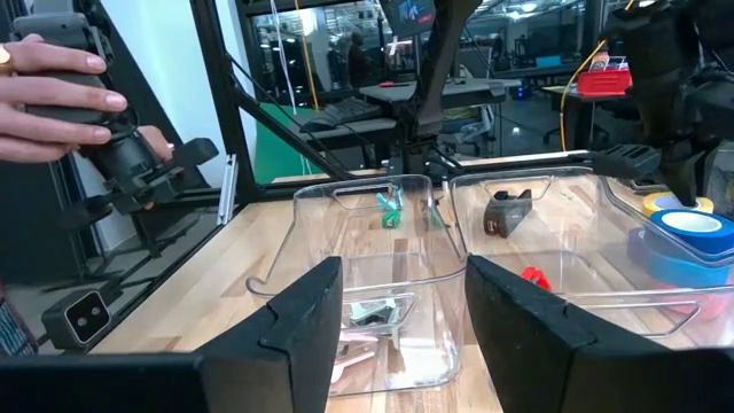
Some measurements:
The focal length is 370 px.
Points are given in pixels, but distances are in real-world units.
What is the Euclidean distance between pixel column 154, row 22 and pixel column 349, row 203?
Taking depth into account, pixel column 154, row 22 and pixel column 349, row 203 are 3168 mm apart.

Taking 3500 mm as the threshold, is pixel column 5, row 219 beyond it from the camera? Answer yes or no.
no

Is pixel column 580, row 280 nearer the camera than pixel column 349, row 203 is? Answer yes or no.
yes

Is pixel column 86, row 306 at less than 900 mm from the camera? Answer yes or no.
yes

